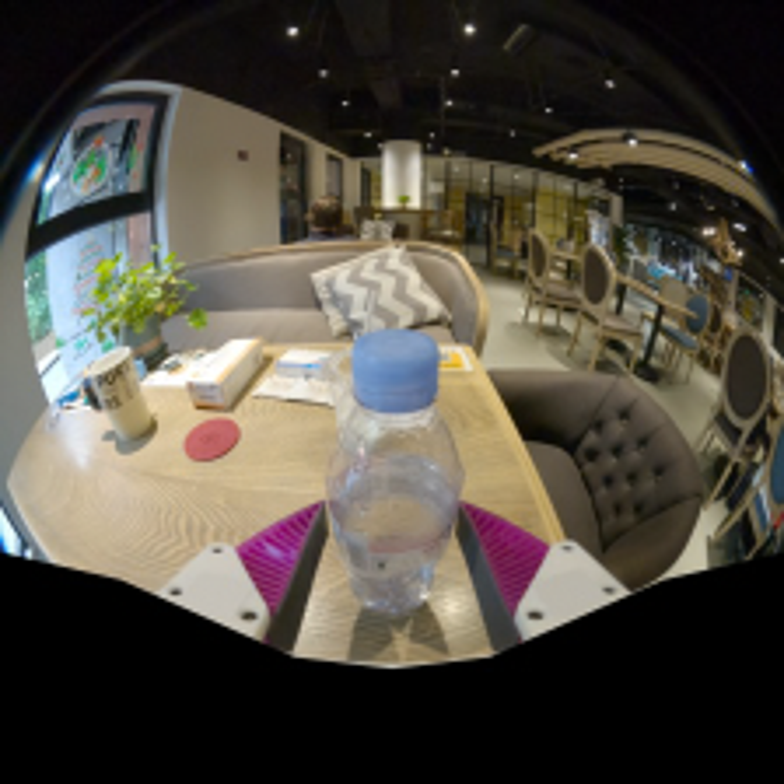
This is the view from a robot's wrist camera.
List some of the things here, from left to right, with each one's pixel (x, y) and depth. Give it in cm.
red round coaster: [211, 439]; 36.7 cm
white tissue box: [229, 369]; 43.3 cm
gray sofa: [264, 292]; 144.8 cm
white tissue box: [295, 362]; 51.0 cm
gray zigzag pillow: [372, 229]; 342.8 cm
gray zigzag pillow: [383, 292]; 119.1 cm
wooden dining chair: [544, 288]; 245.3 cm
wooden dining chair: [596, 267]; 168.2 cm
brown tufted armchair: [617, 470]; 53.8 cm
green potted plant: [621, 239]; 429.5 cm

